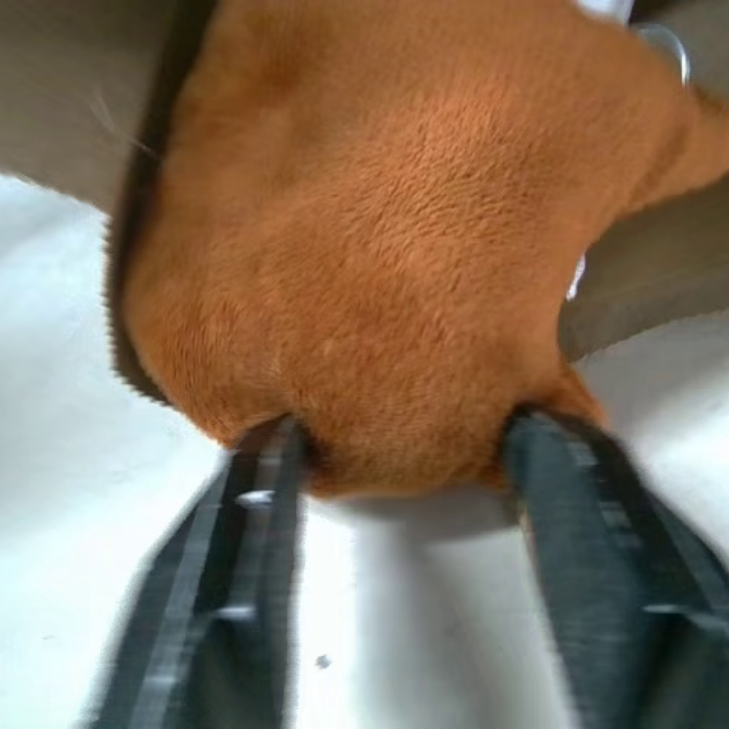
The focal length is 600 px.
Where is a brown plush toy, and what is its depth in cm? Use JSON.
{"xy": [372, 258], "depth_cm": 9.0}
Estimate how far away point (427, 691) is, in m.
0.097
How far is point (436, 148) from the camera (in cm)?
8.8
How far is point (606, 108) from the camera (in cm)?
9.1
